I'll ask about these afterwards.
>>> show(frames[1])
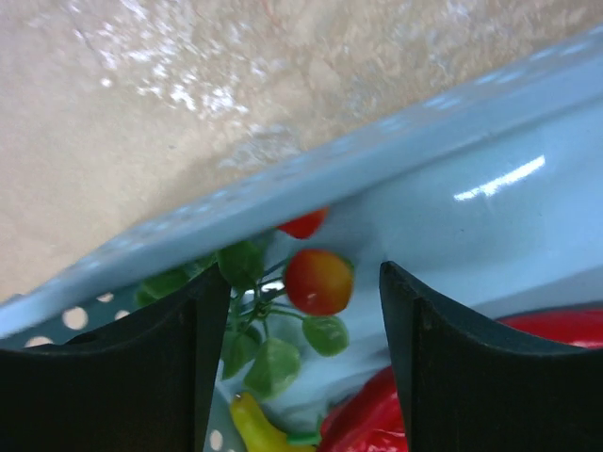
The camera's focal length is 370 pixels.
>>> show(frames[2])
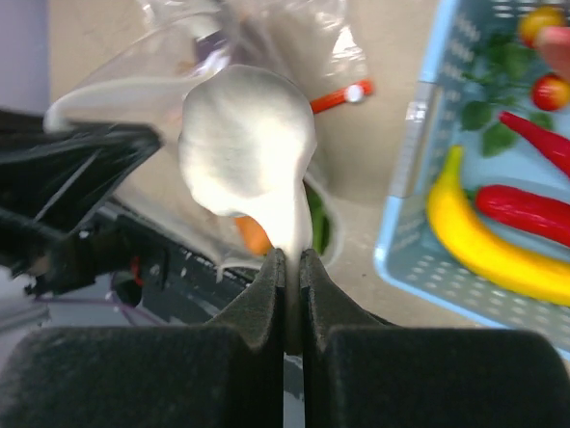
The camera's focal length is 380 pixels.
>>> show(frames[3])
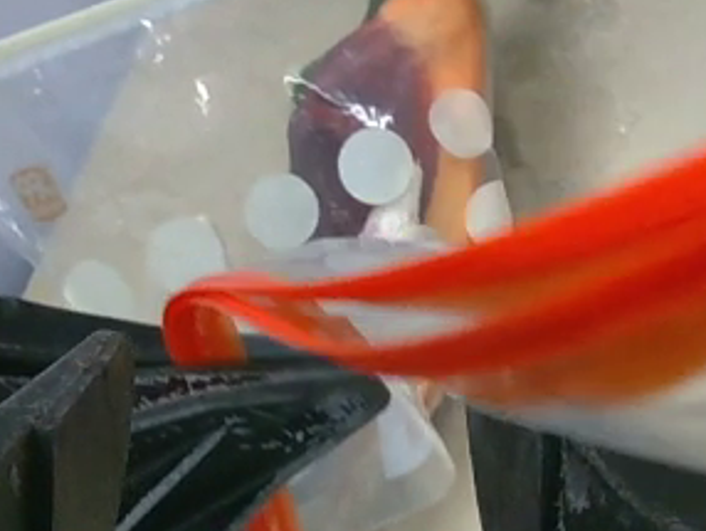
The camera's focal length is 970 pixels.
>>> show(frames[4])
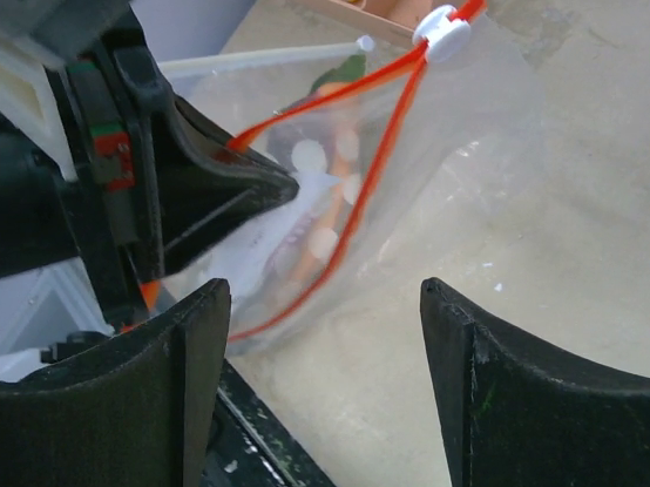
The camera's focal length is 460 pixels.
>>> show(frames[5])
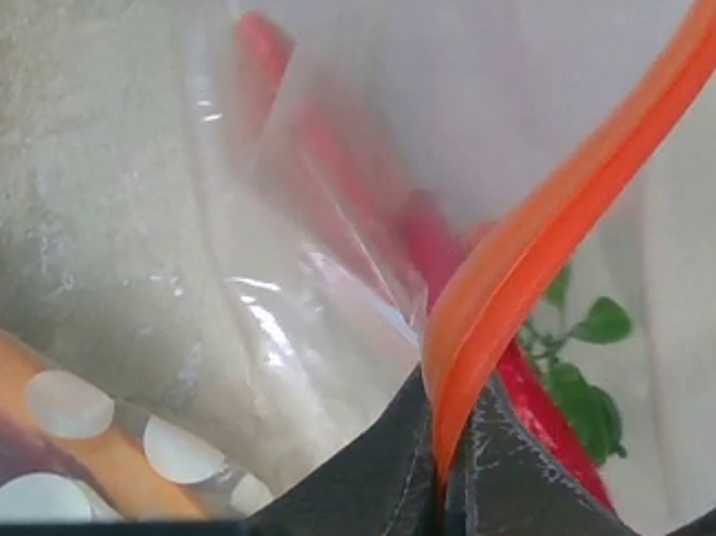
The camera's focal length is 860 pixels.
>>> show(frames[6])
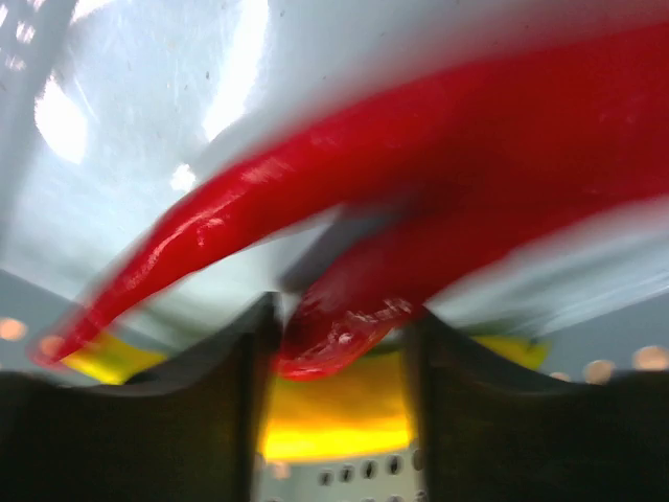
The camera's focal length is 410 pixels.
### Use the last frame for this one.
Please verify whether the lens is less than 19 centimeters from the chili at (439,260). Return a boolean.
true

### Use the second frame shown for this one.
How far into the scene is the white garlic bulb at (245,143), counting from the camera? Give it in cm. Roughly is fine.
14 centimeters

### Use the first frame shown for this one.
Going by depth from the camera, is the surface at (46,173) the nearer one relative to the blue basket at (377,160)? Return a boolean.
false

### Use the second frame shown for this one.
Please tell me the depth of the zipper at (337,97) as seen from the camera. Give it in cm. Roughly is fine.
36 centimeters

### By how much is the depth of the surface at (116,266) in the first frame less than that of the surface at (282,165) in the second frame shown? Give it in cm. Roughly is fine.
8 centimeters

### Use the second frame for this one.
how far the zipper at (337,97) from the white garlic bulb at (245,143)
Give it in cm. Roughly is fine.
25 centimeters

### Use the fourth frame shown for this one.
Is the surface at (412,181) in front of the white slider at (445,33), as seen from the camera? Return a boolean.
false

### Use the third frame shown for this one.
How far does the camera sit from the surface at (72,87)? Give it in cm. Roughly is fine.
35 centimeters

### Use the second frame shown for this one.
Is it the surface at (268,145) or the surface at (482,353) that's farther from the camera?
the surface at (268,145)

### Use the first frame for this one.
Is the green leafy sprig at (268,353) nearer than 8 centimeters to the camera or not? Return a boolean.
false

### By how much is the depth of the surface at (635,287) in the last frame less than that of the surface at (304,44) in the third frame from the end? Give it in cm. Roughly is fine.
44 centimeters

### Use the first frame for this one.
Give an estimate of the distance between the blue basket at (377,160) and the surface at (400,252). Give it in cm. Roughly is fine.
10 centimeters

